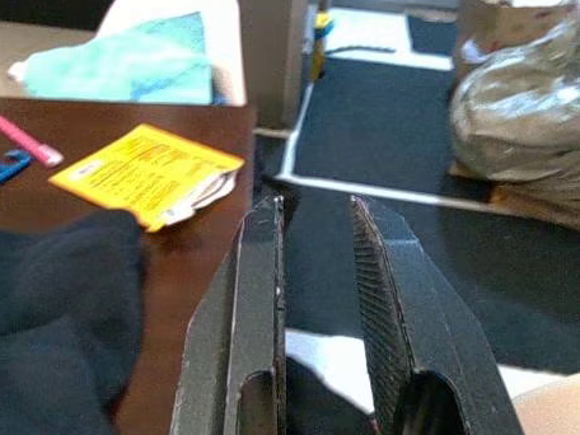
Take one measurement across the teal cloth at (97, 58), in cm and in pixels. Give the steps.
Real span ≈ 28.0 cm
Opposite edges: (28, 58), (206, 58)
Span in the image = 206 − 28 = 178 px
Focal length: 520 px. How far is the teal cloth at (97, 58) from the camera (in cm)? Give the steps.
Distance from the camera = focal length × real span / span in the image = 520 × 28.0 / 178 = 81.8 cm
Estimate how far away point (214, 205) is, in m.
0.444
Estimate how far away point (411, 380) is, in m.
0.067
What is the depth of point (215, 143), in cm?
53.6
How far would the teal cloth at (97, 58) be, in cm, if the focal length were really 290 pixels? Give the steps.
Distance from the camera = focal length × real span / span in the image = 290 × 28.0 / 178 = 45.6 cm
